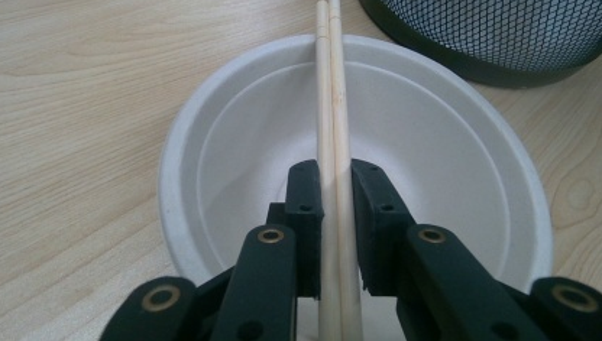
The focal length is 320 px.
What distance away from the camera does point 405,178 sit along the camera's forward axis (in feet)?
0.531

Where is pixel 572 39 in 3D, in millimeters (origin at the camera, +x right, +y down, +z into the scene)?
(158, -76, 181)

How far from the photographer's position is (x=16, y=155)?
0.143 metres

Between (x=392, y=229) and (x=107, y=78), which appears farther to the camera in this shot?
(x=107, y=78)

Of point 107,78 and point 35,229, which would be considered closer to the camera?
point 35,229

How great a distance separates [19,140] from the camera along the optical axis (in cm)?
14.7

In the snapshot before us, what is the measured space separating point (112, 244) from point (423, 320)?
124mm

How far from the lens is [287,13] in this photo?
21.7cm

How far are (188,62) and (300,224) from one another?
148 mm

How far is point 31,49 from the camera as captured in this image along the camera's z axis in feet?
0.566

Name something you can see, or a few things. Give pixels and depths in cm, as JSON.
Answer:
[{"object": "bowl", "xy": [212, 140], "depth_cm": 11.7}]

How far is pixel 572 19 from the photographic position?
170 millimetres

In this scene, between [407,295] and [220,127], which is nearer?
[407,295]

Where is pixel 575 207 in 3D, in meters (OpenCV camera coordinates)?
(0.154, 0.021, 0.174)

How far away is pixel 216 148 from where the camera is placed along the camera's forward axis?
120 mm

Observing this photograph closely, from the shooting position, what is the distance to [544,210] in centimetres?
11.3
